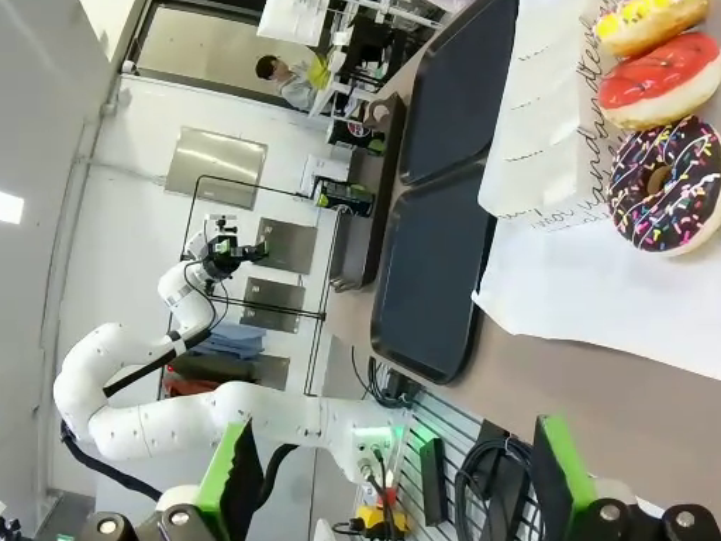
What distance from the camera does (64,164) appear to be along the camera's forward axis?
330.6cm

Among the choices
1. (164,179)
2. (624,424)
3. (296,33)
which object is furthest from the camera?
(164,179)

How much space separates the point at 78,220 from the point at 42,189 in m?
0.778

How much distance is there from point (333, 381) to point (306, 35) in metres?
2.848

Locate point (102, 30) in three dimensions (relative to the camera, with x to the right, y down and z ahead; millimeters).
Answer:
(-2096, -1943, 3440)

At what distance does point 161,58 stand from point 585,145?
441.7 cm

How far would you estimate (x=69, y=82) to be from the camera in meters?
3.037

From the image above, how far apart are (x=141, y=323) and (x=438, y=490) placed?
3.769 m

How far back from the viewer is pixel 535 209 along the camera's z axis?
0.389m

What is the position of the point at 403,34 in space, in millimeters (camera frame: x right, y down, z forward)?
(282, -1612, 3223)

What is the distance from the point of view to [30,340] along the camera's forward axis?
10.436 feet

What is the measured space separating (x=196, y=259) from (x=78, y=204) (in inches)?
128.23

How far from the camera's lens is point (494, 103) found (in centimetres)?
58.0

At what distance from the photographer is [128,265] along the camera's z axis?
3.951 meters

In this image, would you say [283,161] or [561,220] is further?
[283,161]

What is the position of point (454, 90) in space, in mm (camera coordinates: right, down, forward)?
(134, -261, 700)

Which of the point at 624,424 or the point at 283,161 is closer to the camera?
the point at 624,424

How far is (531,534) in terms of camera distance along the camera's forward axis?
0.580 metres

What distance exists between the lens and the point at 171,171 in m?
3.994

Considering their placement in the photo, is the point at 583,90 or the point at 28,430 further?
the point at 28,430

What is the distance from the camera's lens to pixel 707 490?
23.0 centimetres

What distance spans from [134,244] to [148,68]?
1518 millimetres

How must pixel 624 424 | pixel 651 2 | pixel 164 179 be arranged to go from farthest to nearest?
pixel 164 179 > pixel 624 424 > pixel 651 2
